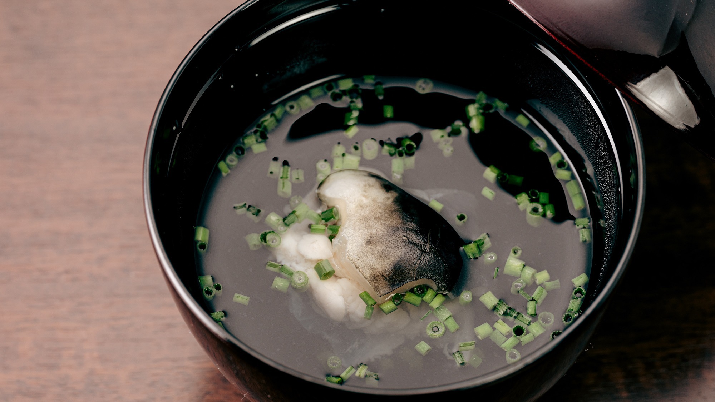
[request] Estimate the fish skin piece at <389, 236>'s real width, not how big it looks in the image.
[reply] 2.4 cm
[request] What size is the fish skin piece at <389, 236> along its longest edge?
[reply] 3.9 cm
